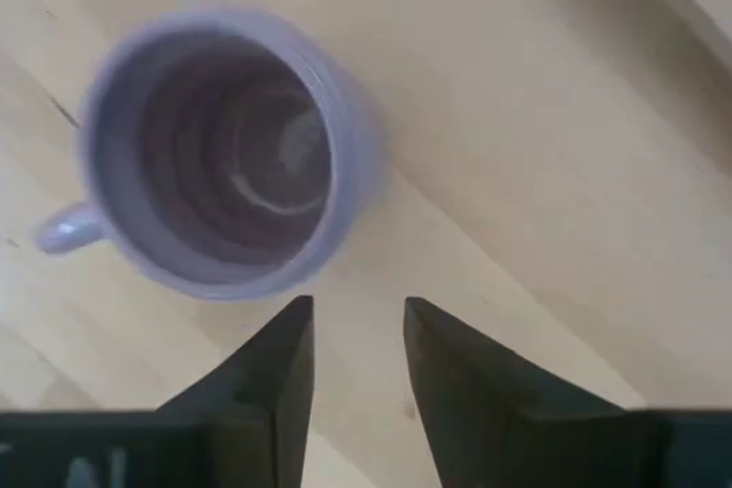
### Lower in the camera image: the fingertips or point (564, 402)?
point (564, 402)

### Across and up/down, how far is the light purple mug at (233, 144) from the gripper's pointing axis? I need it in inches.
2.0 in left, 1.1 in up

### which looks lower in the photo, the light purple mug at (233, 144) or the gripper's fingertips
the gripper's fingertips

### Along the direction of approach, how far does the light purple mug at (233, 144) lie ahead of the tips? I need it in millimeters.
around 104 mm

